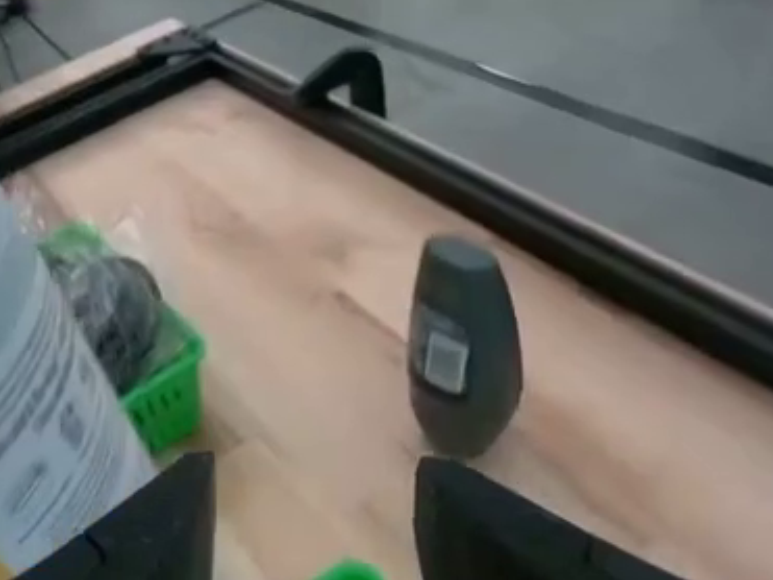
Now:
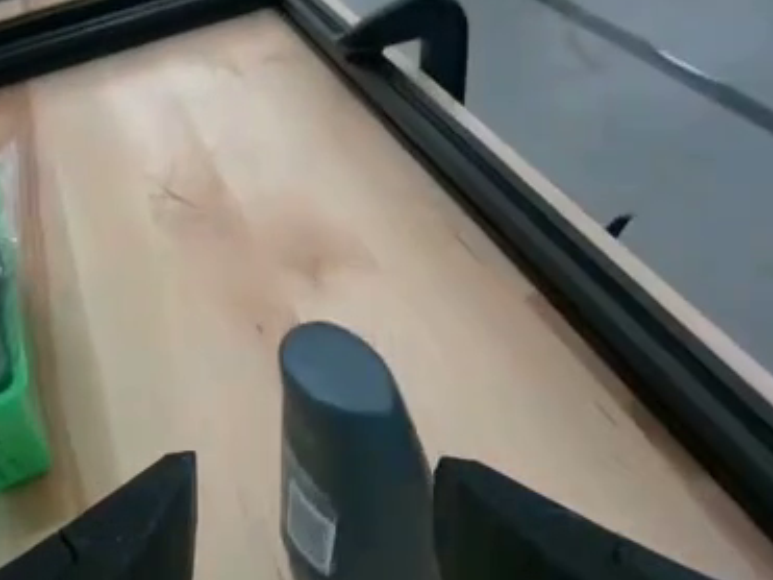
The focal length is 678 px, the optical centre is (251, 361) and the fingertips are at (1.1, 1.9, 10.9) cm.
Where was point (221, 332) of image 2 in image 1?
[286, 310]
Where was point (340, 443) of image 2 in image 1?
[468, 291]
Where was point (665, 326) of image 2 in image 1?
[605, 244]
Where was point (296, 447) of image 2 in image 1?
[439, 306]
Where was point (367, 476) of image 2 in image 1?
[485, 309]
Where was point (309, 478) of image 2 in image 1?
[449, 322]
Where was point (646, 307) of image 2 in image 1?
[586, 234]
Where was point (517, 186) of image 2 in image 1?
[469, 173]
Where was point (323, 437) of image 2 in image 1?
[458, 288]
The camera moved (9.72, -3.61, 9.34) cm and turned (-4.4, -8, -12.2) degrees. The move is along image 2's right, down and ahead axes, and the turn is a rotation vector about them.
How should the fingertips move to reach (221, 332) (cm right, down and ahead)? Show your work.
Match in image 1: (286, 310)
Lens distortion: small
With the camera's turn undone = (286, 310) rotated by (4.4, 8, 12.2) degrees = (398, 275)
Parallax in x = 398 - 221 = 177 px
Pixels from centre = 398 - 251 = 147 px
Depth = (focal length * move right - pixels from centre * move ahead) / parallax = (678 * 9.72 - 147 * 9.34) / 177 = (6590.16 - 1372.98) / 177 = 5217.18 / 177 = 29.5 cm
Right of the camera = (x - centre x) * depth / focal length = (221 - 251) * 29.5 / 678 = -1.3 cm
Down from the camera = (y - centre y) * depth / focal length = (332 - 361) * 29.5 / 678 = -1.3 cm
Offset = (right, down, depth) - fingertips = (-1.3, -1.3, 29.5) - (1.1, 1.9, 10.9) = (-2.4, -3.2, 18.6) cm
Between the fingers? no
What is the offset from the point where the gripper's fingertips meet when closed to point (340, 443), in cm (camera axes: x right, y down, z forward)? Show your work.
Match in image 1: (468, 291)
Lens distortion: small
With the camera's turn undone = (468, 291) rotated by (4.4, 8, 12.2) degrees = (596, 294)
Parallax in x = 596 - 340 = 256 px
Pixels from centre = 596 - 251 = 345 px
Depth = (focal length * move right - pixels from centre * move ahead) / parallax = (678 * 9.72 - 345 * 9.34) / 256 = (6590.16 - 3222.3) / 256 = 3367.86 / 256 = 13.2 cm
Right of the camera = (x - centre x) * depth / focal length = (340 - 251) * 13.2 / 678 = 1.7 cm
Down from the camera = (y - centre y) * depth / focal length = (443 - 361) * 13.2 / 678 = 1.6 cm
Offset = (right, down, depth) - fingertips = (1.7, 1.6, 13.2) - (1.1, 1.9, 10.9) = (0.6, -0.3, 2.3) cm
Between the fingers? no
